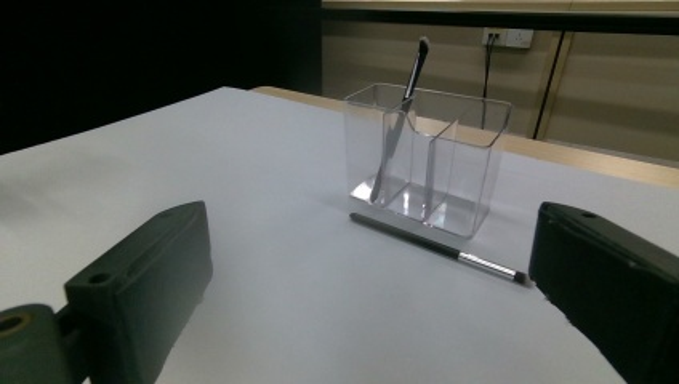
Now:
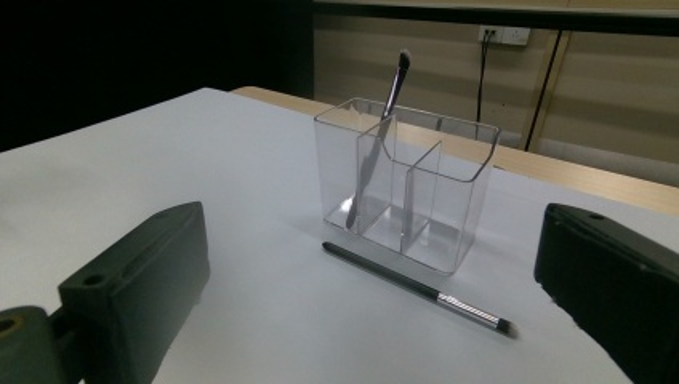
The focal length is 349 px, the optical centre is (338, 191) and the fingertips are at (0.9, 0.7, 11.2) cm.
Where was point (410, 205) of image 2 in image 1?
[431, 177]
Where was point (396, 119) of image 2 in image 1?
[416, 101]
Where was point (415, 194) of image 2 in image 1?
[436, 166]
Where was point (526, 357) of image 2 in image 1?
[539, 303]
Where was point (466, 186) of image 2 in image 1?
[484, 153]
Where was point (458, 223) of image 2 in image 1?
[474, 194]
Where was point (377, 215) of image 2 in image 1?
[398, 191]
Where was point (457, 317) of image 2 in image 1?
[476, 271]
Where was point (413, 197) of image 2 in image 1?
[434, 169]
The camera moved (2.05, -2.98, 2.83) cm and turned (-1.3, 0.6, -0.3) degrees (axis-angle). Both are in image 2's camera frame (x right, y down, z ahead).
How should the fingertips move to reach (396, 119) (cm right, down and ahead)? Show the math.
Match in image 1: (416, 101)
Lens distortion: small
With the camera's turn undone = (416, 101) rotated by (1.3, -0.6, 0.3) degrees = (413, 93)
Shift in y = 93 - 119 = -26 px
Pixels from centre = 93 - 191 = -98 px
Depth = (focal length · move down - pixels from centre · move ahead) / shift = (349 · (-2.98) - (-98) · 2.83) / (-26) = (-1040.02 - (-277.34)) / (-26) = -762.68 / (-26) = 29.3 cm
Right of the camera = (x - centre x) · depth / focal length = (396 - 338) · 29.3 / 349 = 4.9 cm
Down from the camera = (y - centre y) · depth / focal length = (119 - 191) · 29.3 / 349 = -6.0 cm
Offset = (right, down, depth) - fingertips = (4.9, -6.0, 29.3) - (0.9, 0.7, 11.2) = (4.0, -6.7, 18.1) cm
Between the fingers? no
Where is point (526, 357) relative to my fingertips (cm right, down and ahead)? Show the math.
Match in image 1: (539, 303)
Lens distortion: small
With the camera's turn undone = (539, 303) rotated by (1.3, -0.6, 0.3) degrees = (532, 295)
Shift in y = 295 - 357 = -62 px
Pixels from centre = 295 - 191 = 104 px
Depth = (focal length · move down - pixels from centre · move ahead) / shift = (349 · (-2.98) - 104 · 2.83) / (-62) = (-1040.02 - 294.32) / (-62) = -1334.34 / (-62) = 21.5 cm
Right of the camera ≈ 11.7 cm
Down from the camera ≈ 10.4 cm
Offset = (right, down, depth) - fingertips = (11.7, 10.4, 21.5) - (0.9, 0.7, 11.2) = (10.8, 9.7, 10.3) cm
Between the fingers? no
